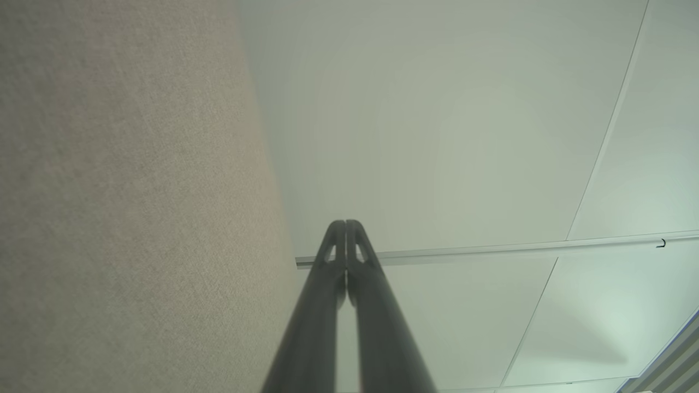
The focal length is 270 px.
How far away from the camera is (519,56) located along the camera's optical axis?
1.770 feet

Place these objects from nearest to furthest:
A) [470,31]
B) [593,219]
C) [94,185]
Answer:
[94,185]
[470,31]
[593,219]

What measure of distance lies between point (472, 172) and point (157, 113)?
65.7 cm

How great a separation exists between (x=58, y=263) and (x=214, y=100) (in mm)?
203

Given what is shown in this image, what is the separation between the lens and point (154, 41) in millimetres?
189

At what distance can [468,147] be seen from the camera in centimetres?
63.7

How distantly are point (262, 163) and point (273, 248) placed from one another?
132mm

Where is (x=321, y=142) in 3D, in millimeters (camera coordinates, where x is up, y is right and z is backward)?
(157, -66, -631)

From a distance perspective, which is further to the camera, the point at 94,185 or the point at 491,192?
the point at 491,192

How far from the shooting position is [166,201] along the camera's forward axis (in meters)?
0.194

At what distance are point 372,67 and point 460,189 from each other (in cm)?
37.1

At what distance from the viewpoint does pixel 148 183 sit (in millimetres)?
178

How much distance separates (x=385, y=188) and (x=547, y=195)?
0.430 meters

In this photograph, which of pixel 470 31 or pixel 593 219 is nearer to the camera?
pixel 470 31

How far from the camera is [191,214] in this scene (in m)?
0.221

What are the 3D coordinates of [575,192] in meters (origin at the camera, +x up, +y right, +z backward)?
(0.043, 0.594, -0.685)

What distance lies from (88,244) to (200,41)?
214 mm

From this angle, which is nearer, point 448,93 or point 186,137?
point 186,137

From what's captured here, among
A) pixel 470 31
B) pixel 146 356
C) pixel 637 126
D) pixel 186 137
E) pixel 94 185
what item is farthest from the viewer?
pixel 637 126

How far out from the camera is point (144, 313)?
0.169m

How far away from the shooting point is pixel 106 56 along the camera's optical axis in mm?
149

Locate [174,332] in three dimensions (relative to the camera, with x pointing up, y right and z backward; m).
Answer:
(-0.092, -0.130, -0.193)

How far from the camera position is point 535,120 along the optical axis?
59.9cm
